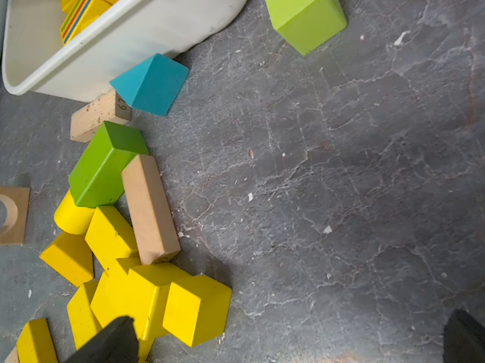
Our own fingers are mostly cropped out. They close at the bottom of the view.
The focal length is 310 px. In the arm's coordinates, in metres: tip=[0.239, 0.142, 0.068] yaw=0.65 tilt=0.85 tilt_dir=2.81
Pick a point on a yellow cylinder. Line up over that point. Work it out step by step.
Yellow cylinder: pixel (73, 217)
Where the gripper would land: (358, 304)
Error right in the image ~ -0.225 m
Error up in the image ~ 0.041 m
Image right, in the arm's axes = (cos(yaw), sin(yaw)) = (cos(0.65), sin(0.65)) = (0.796, 0.605)
Image up, in the arm's axes = (-sin(yaw), cos(yaw)) = (-0.605, 0.796)
Move = error right * image right + error up * image up = -0.225 * (0.796, 0.605) + 0.041 * (-0.605, 0.796) = (-0.204, -0.103) m
New position = tip + move = (0.239, 0.142) + (-0.204, -0.103) = (0.035, 0.039) m
Length of the move = sqrt((-0.204)**2 + (-0.103)**2) = 0.229 m
Already lined up (within 0.02 m)? 0.229 >= 0.02, so no
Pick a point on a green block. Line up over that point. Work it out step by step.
Green block: pixel (307, 14)
Where the gripper would land: (358, 304)
Error right in the image ~ -0.010 m
Error up in the image ~ 0.128 m
Image right, in the arm's axes = (cos(yaw), sin(yaw)) = (cos(0.65), sin(0.65)) = (0.796, 0.605)
Image up, in the arm's axes = (-sin(yaw), cos(yaw)) = (-0.605, 0.796)
Move = error right * image right + error up * image up = -0.010 * (0.796, 0.605) + 0.128 * (-0.605, 0.796) = (-0.085, 0.096) m
New position = tip + move = (0.239, 0.142) + (-0.085, 0.096) = (0.154, 0.238) m
Length of the move = sqrt((-0.085)**2 + 0.096**2) = 0.128 m
Already lined up (within 0.02 m)? 0.128 >= 0.02, so no
